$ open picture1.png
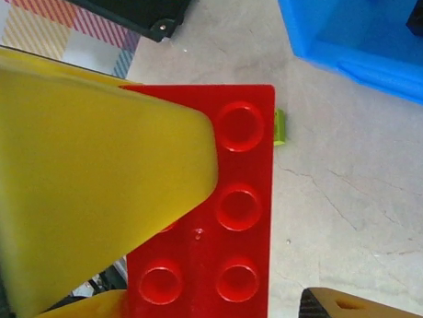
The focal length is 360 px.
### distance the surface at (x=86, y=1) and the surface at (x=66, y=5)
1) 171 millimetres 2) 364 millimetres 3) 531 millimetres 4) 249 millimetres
1

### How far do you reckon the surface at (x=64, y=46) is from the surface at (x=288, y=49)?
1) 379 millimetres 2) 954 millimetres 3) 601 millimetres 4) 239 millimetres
1

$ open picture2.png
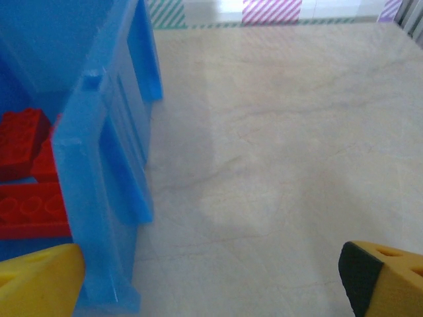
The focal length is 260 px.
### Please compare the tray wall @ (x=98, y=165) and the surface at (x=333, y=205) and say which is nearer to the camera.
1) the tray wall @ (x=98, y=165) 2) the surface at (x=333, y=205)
1

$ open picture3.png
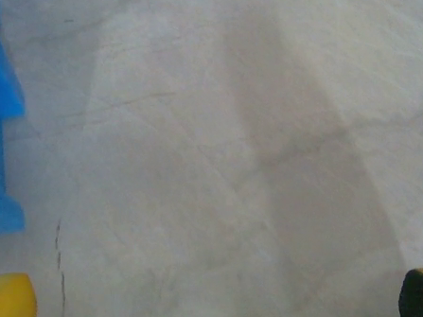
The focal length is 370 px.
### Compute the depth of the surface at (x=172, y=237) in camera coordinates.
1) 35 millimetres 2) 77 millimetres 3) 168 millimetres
3

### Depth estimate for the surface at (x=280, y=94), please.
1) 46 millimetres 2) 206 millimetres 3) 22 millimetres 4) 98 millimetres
2

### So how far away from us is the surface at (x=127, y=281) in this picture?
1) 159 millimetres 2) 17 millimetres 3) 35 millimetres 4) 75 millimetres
1

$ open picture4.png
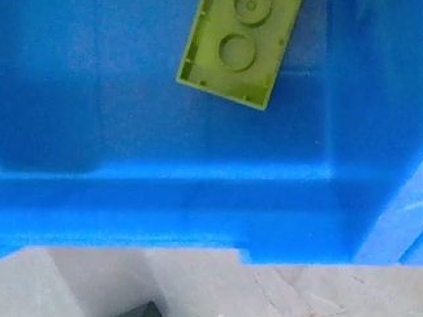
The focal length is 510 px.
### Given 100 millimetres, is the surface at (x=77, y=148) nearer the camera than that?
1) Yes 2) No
2

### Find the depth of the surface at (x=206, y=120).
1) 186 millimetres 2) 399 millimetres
1

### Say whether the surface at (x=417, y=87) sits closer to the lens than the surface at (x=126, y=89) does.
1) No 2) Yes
2

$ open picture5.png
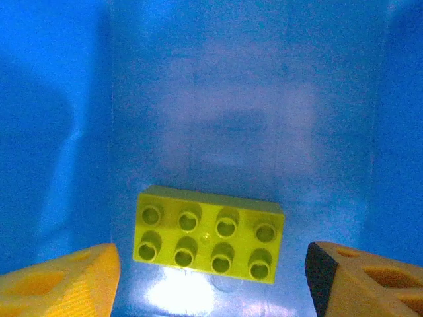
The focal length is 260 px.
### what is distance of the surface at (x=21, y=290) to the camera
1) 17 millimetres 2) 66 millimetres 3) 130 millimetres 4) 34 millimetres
2

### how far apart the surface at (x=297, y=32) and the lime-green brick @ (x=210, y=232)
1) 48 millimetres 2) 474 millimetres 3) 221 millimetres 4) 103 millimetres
4

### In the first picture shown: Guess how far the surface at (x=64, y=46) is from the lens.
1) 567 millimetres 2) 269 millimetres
1

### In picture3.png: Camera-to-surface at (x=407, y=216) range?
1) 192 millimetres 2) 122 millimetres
1

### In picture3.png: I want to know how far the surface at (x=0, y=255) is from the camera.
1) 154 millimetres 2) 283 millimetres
1

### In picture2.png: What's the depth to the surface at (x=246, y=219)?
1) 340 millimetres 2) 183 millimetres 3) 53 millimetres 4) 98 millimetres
2

